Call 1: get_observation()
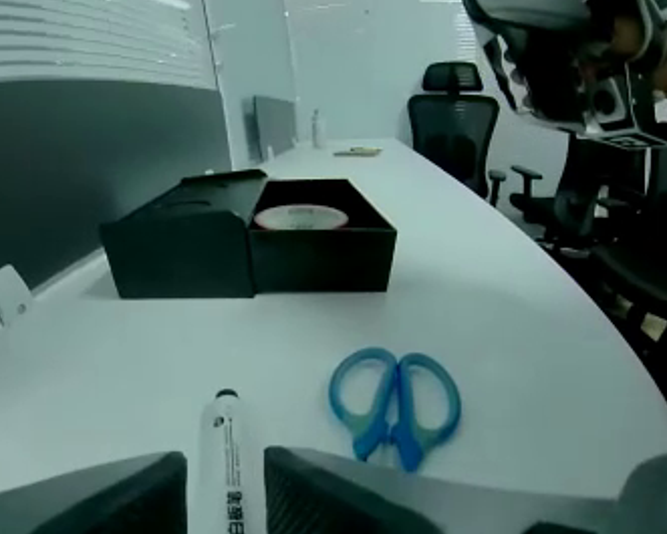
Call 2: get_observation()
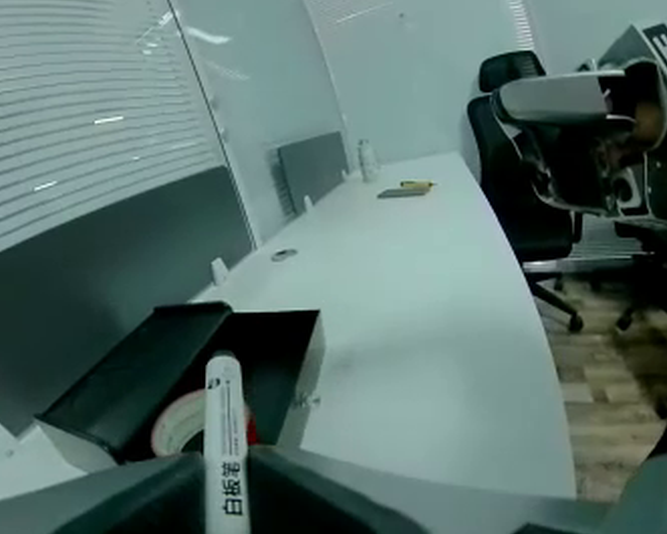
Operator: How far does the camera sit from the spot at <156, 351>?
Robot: 299 millimeters.
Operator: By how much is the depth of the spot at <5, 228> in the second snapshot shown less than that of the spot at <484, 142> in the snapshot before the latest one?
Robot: 1453 millimeters.
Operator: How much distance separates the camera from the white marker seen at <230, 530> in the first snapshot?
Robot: 89 millimeters.
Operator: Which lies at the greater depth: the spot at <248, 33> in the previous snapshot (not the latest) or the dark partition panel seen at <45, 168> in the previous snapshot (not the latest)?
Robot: The spot at <248, 33> in the previous snapshot (not the latest).
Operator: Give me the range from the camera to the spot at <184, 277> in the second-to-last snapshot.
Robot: 243 millimeters.
